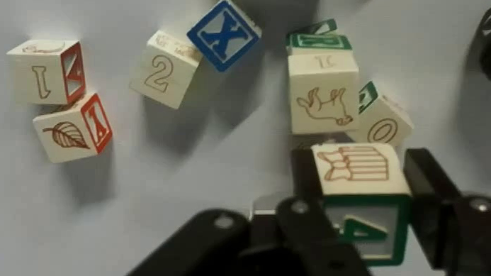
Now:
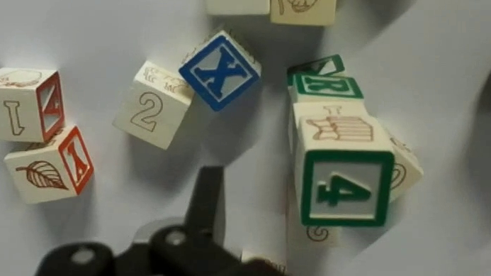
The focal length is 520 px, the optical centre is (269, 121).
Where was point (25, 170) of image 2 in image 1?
[51, 131]
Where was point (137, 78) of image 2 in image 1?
[150, 43]
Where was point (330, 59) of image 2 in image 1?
[325, 23]
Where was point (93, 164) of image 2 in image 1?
[111, 129]
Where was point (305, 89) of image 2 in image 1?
[299, 44]
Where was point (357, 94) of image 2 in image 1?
[346, 46]
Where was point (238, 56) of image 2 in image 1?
[240, 19]
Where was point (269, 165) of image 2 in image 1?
[273, 126]
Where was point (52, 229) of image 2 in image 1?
[75, 187]
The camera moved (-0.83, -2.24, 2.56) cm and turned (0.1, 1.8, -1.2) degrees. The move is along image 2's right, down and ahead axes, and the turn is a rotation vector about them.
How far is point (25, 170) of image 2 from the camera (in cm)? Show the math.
Same point in image 1: (51, 131)
Lens distortion: small
With the camera's turn undone = (51, 131) rotated by (-0.1, -1.8, 1.2) degrees = (31, 127)
Shift in y = 127 - 170 = -43 px
Pixels from centre = 127 - 121 = 6 px
Depth = (focal length × move down - pixels from centre × move ahead) / shift = (520 × (-2.24) - 6 × 2.56) / (-43) = (-1164.8 - 15.36) / (-43) = -1180.16 / (-43) = 27.4 cm
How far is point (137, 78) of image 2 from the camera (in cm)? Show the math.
Same point in image 1: (150, 43)
Lens distortion: small
With the camera's turn undone = (150, 43) rotated by (-0.1, -1.8, 1.2) degrees = (134, 41)
Shift in y = 41 - 78 = -37 px
Pixels from centre = 41 - 121 = -80 px
Depth = (focal length × move down - pixels from centre × move ahead) / shift = (520 × (-2.24) - (-80) × 2.56) / (-37) = (-1164.8 - (-204.8)) / (-37) = -960 / (-37) = 25.9 cm
